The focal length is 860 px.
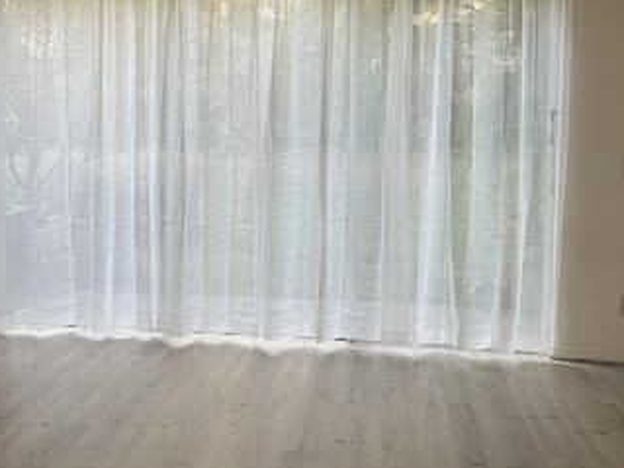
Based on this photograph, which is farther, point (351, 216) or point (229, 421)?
point (351, 216)

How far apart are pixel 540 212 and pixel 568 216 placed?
5.9 inches

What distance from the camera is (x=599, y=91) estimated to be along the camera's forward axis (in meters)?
4.69

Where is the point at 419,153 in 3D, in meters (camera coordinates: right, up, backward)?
(0.59, 0.45, -4.78)

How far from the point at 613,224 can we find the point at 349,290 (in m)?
1.47

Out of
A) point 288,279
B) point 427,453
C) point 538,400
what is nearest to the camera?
point 427,453

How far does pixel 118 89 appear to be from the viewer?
4.87 m

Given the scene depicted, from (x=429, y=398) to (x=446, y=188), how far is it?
3.92 feet

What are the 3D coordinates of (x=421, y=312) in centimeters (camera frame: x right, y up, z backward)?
(61, -43, -492)

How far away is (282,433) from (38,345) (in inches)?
72.8

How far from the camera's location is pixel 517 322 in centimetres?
486

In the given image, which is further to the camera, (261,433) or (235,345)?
(235,345)

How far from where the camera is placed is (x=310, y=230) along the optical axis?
16.1ft

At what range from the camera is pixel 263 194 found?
16.0ft

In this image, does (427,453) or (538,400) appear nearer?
(427,453)

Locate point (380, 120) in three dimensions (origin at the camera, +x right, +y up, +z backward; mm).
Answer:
(377, 637, -4797)

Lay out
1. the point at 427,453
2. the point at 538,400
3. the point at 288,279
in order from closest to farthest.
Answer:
the point at 427,453
the point at 538,400
the point at 288,279

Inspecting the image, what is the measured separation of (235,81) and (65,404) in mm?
2025

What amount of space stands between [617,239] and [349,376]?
165cm

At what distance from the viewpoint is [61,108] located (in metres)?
4.91

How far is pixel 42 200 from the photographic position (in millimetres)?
4973

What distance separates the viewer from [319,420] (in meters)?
3.86

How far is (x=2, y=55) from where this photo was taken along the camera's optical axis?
16.1 ft
